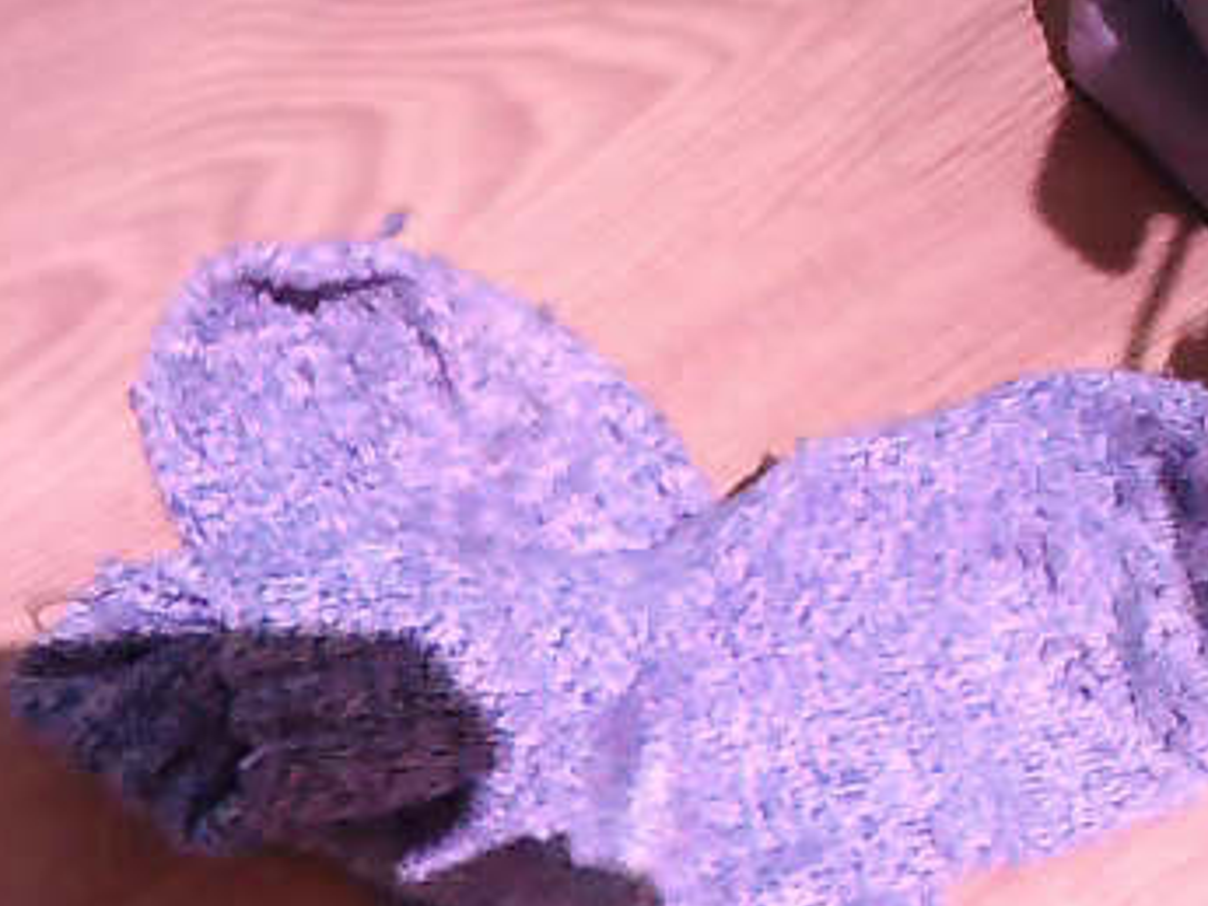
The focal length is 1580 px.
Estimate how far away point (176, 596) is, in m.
0.241
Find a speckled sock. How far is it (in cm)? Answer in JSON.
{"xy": [467, 648], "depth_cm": 24.3}
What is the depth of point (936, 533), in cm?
28.8
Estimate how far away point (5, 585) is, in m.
0.267
